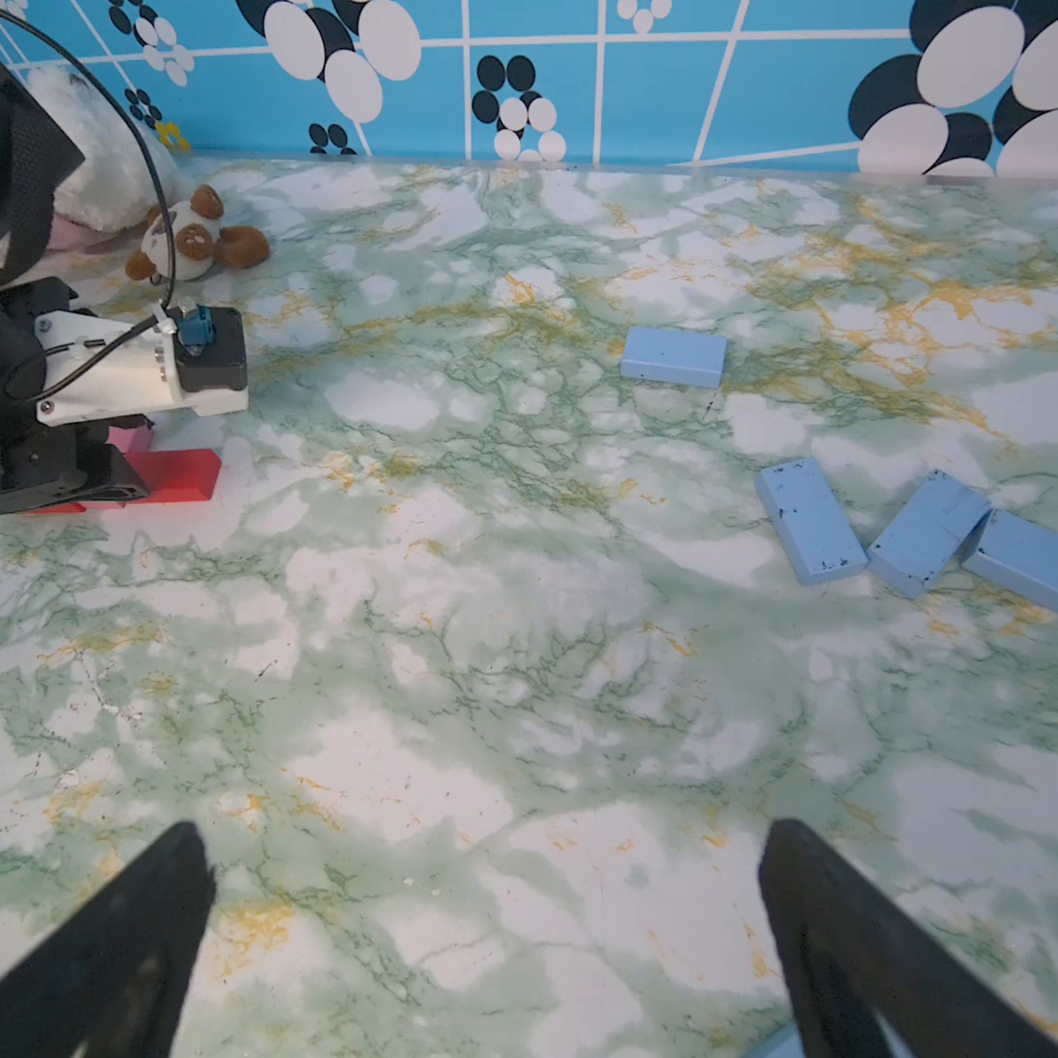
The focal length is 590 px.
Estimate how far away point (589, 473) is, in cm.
35.0
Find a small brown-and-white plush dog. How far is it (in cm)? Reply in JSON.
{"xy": [240, 248], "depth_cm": 48.0}
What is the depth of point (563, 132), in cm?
51.4
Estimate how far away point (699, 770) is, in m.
0.27
